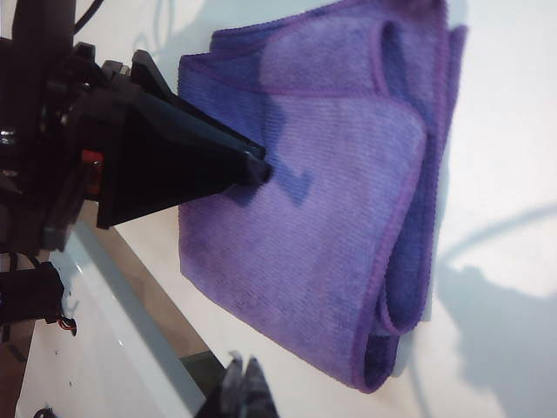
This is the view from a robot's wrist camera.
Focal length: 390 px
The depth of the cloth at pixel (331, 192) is 7.0 in.
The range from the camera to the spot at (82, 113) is 5.6 in.
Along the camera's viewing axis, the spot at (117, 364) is 15.0 in out.
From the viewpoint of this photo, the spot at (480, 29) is 6.0 in away.
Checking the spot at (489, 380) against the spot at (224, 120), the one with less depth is the spot at (489, 380).
